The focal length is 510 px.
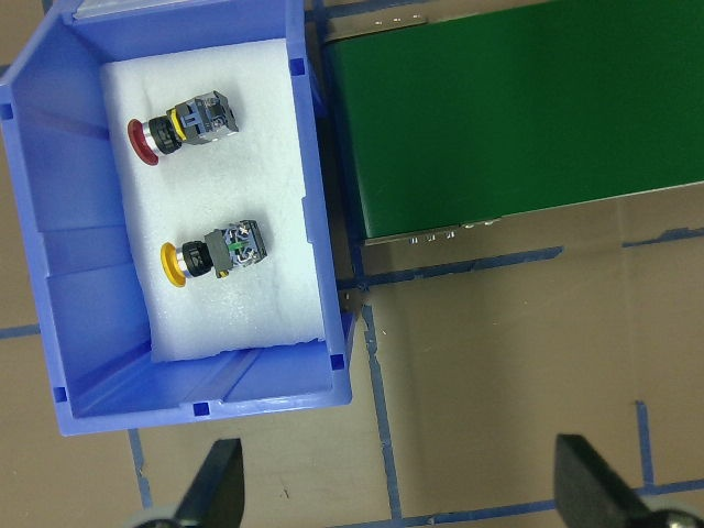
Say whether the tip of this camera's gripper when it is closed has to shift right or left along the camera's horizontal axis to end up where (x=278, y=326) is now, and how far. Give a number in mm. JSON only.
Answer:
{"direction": "left", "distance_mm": 80}

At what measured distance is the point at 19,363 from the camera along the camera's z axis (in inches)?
18.83

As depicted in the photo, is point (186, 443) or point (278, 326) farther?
point (186, 443)

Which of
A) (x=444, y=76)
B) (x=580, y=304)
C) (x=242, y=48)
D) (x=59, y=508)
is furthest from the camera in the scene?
(x=59, y=508)

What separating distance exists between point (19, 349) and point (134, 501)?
0.182 m

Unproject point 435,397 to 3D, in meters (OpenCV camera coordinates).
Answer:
(0.072, 0.124, 0.470)

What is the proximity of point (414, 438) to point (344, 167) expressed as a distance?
0.258 m

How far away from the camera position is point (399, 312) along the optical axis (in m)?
0.461

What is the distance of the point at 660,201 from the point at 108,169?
18.74 inches

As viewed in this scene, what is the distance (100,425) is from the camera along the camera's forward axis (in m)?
0.351

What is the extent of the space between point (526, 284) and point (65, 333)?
14.59 inches

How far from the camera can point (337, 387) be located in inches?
13.61

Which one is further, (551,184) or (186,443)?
(186,443)

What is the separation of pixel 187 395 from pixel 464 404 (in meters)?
0.247

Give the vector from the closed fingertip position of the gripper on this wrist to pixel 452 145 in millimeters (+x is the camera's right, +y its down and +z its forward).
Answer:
(61, -148, 226)

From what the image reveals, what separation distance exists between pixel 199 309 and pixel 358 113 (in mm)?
216

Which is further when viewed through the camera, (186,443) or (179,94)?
(186,443)

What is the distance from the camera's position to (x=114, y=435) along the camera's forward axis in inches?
19.03

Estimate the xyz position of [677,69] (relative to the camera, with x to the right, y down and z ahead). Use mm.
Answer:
(233, -141, 368)

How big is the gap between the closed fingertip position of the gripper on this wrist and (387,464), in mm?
345

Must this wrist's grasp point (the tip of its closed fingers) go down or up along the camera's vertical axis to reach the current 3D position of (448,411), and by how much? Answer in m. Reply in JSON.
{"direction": "down", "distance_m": 0.079}

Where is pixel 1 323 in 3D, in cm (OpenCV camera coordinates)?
(-33.2, 5.7, 47.4)

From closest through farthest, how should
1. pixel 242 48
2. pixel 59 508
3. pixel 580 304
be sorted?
pixel 242 48 → pixel 580 304 → pixel 59 508

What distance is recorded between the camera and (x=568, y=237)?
1.471ft

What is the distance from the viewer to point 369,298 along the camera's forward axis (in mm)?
460

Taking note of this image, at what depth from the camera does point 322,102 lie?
0.407m

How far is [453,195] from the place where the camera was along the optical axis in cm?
39.0
